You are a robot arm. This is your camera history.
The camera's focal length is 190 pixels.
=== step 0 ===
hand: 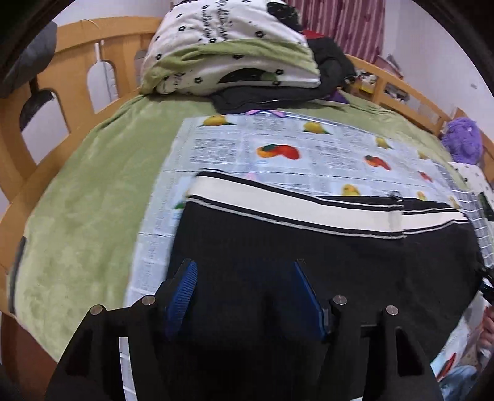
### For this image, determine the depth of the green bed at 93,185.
The green bed at 93,185 appears at a camera distance of 10.3 inches.

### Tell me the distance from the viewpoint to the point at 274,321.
The photo places the point at 274,321 at a depth of 5.4 inches.

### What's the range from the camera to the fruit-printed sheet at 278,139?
The fruit-printed sheet at 278,139 sits 14.6 inches from the camera.

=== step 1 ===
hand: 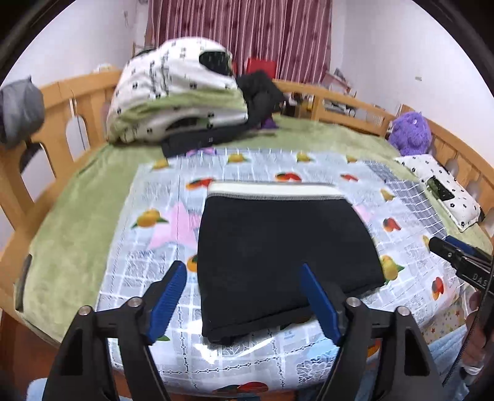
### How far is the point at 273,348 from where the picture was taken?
From the lens, the point at 273,348 is about 8.4 inches away.

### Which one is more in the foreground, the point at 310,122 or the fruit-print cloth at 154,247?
Looking at the point at 310,122 and the fruit-print cloth at 154,247, the camera sits closer to the fruit-print cloth at 154,247.

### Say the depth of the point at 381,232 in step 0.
Relative to the camera, the point at 381,232 in step 0 sits at a depth of 7.5 inches.

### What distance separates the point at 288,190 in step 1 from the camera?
The point at 288,190 in step 1 sits 14.9 inches from the camera.

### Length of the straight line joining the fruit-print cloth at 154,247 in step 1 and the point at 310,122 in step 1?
distance from the fruit-print cloth at 154,247 in step 1 to the point at 310,122 in step 1 is roughly 44.4 inches

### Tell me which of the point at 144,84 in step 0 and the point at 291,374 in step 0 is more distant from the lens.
Between the point at 291,374 in step 0 and the point at 144,84 in step 0, the one that lies farther from the camera is the point at 144,84 in step 0.

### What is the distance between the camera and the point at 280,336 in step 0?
As far as I can tell, the point at 280,336 in step 0 is 5.1 inches from the camera.

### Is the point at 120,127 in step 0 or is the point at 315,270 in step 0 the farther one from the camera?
Between the point at 120,127 in step 0 and the point at 315,270 in step 0, the one lying at greater depth is the point at 120,127 in step 0.

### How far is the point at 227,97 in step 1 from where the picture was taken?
The scene depth at the point at 227,97 in step 1 is 24.3 inches.

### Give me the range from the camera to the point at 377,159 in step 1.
The point at 377,159 in step 1 is at a depth of 31.8 inches.

